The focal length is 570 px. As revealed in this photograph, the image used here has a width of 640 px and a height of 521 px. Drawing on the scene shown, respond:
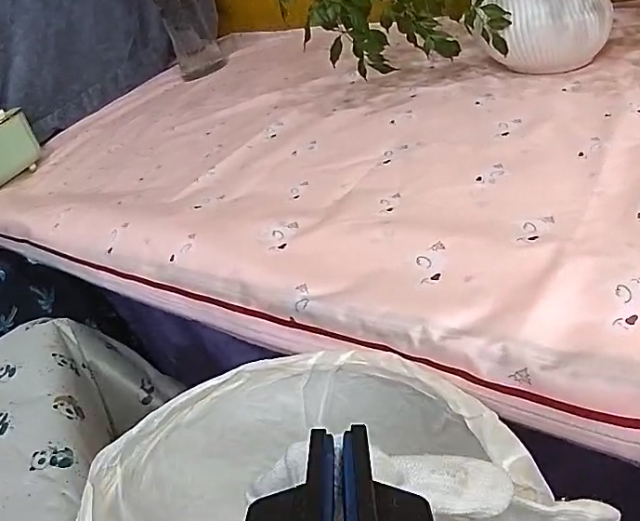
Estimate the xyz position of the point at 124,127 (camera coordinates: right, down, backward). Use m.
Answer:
(-0.341, -0.235, -0.955)

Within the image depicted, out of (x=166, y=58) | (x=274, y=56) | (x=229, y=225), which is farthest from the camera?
(x=166, y=58)

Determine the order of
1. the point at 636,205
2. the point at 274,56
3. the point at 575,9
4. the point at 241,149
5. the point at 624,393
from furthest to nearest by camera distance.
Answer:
1. the point at 274,56
2. the point at 241,149
3. the point at 575,9
4. the point at 636,205
5. the point at 624,393

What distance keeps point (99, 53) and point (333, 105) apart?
0.75 metres

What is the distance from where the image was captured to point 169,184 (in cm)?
62.1

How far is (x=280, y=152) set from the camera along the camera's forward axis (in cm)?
58.6

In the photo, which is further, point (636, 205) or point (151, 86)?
point (151, 86)

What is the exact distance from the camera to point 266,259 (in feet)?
1.31

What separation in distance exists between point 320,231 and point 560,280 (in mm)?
181

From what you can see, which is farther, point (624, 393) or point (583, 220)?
point (583, 220)

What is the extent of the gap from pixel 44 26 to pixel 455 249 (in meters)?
1.07

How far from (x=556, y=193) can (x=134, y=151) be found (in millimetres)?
616

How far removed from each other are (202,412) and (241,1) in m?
1.03

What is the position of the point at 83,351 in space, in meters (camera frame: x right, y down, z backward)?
(-0.244, 0.090, -0.553)

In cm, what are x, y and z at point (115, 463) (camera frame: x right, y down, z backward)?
(-12.0, 11.6, -30.6)

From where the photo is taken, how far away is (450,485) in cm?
13.4

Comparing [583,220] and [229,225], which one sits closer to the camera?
[583,220]

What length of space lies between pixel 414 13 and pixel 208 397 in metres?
0.45

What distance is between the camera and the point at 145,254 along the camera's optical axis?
47.3 cm

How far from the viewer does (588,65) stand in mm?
550

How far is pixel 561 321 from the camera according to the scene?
26.8 centimetres

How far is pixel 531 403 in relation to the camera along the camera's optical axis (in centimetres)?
25.3

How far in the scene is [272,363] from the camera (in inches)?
13.40
